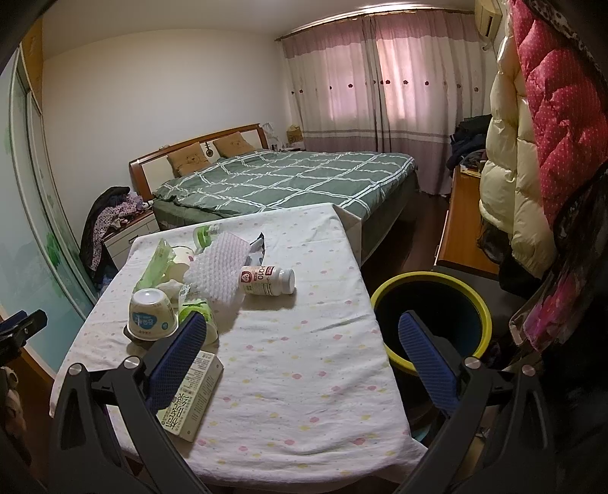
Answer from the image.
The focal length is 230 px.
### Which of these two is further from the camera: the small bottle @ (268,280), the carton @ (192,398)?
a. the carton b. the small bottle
b. the small bottle

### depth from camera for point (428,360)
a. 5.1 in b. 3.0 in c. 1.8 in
b. 3.0 in

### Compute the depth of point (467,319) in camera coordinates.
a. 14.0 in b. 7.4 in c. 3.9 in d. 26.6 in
a. 14.0 in

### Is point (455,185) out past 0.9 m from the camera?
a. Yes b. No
a. Yes

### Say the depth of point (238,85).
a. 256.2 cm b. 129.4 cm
a. 256.2 cm

